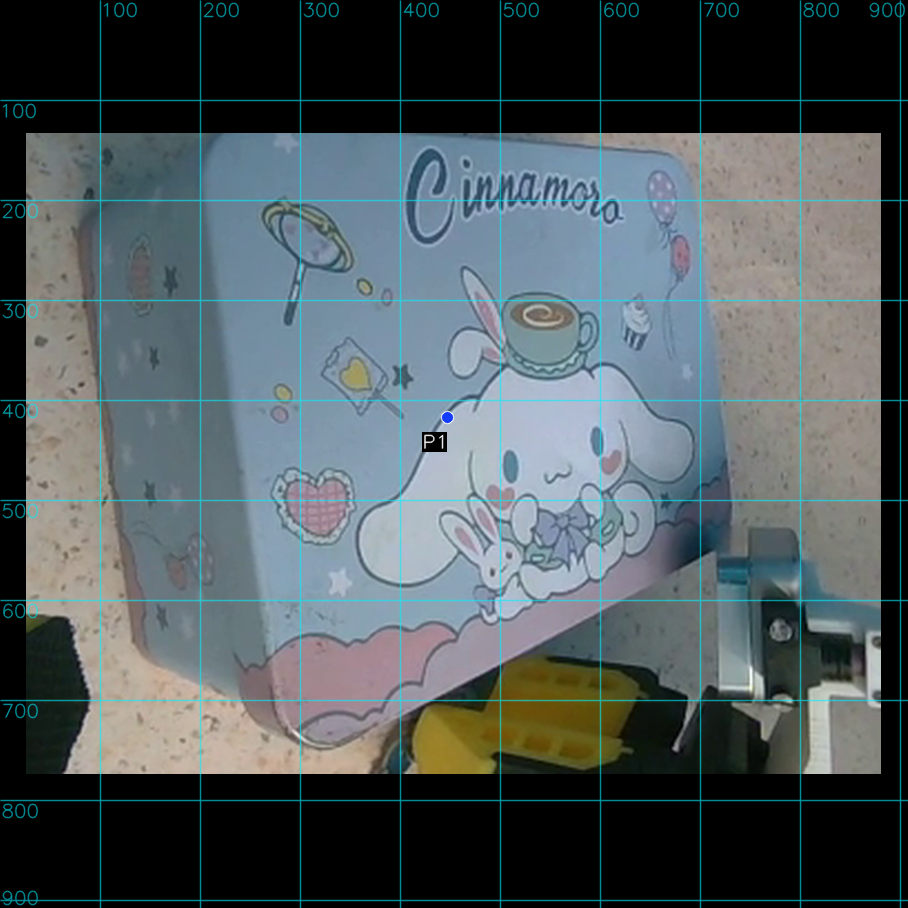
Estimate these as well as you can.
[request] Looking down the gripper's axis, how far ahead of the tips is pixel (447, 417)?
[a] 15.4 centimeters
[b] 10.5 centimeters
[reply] b
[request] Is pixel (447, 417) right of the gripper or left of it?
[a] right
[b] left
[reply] b
